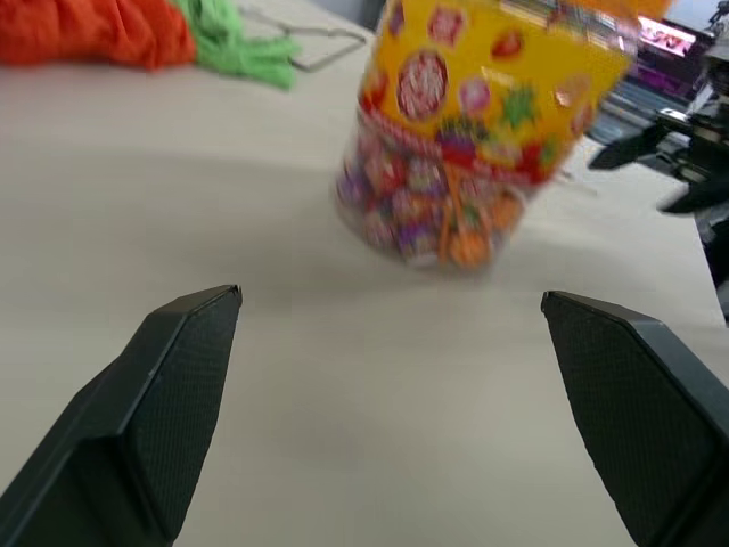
How far from the surface at (402, 299) is the surface at (234, 52)? -> approximately 0.321 metres
Quick one: depth of the surface at (161, 310)? -> approximately 0.077 metres
What's the depth of the surface at (613, 454) in this frame? -> approximately 0.074 metres
farther from camera: the surface at (203, 323) or the surface at (234, 52)? -> the surface at (234, 52)
Quick sanity check: the surface at (196, 479) more than 0.04 metres out from the camera? (yes/no) -> yes
distance camera the surface at (402, 299) -> approximately 0.250 metres
the depth at the surface at (191, 345)? -> approximately 0.074 metres
